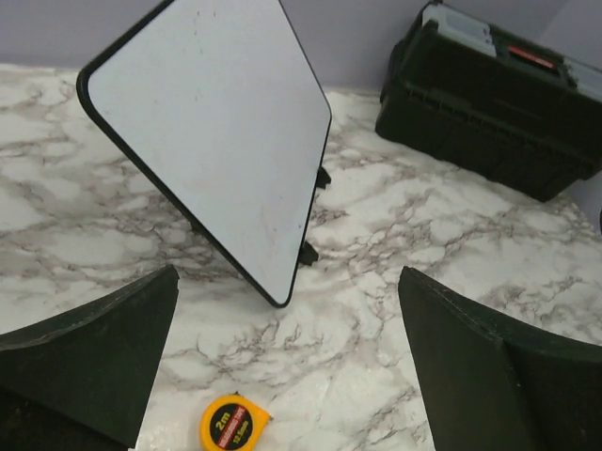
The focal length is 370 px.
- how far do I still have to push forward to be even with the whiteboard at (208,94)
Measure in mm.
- 252 millimeters
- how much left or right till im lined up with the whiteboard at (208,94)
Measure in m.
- left by 0.087 meters
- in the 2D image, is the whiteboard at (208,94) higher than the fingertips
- yes
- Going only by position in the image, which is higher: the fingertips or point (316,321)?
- the fingertips
